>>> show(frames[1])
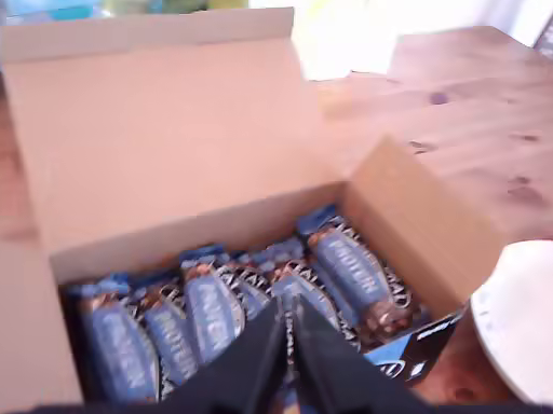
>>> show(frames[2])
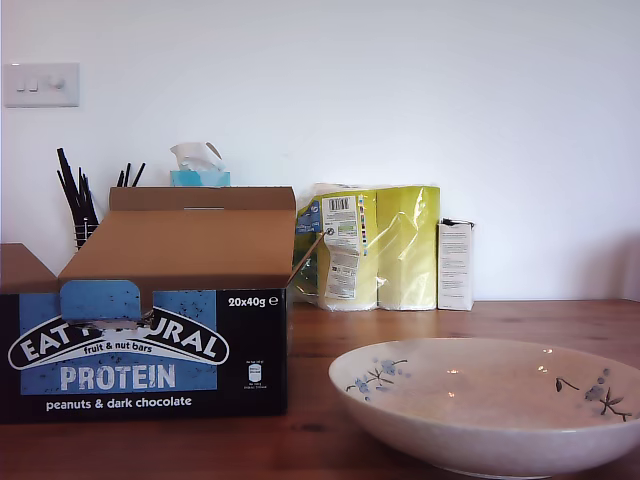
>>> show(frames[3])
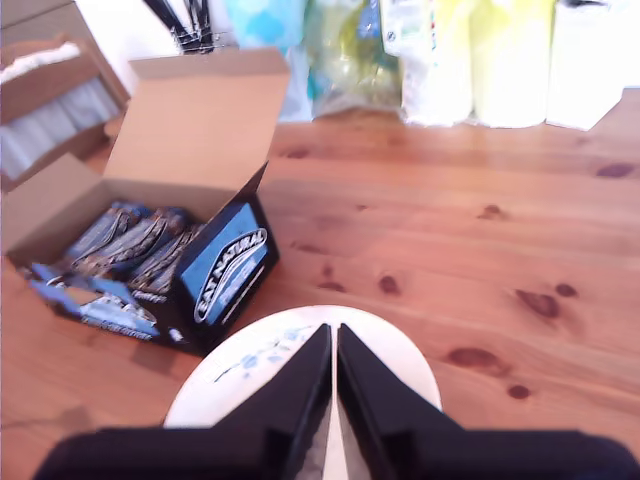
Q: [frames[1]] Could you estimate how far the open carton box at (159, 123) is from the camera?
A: Roughly 14.2 inches
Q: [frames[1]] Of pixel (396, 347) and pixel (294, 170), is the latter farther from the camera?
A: Yes
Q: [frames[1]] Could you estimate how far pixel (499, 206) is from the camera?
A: Roughly 21.2 inches
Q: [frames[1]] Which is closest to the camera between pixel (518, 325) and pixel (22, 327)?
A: Pixel (22, 327)
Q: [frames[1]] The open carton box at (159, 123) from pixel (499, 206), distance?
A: Roughly 15.0 inches
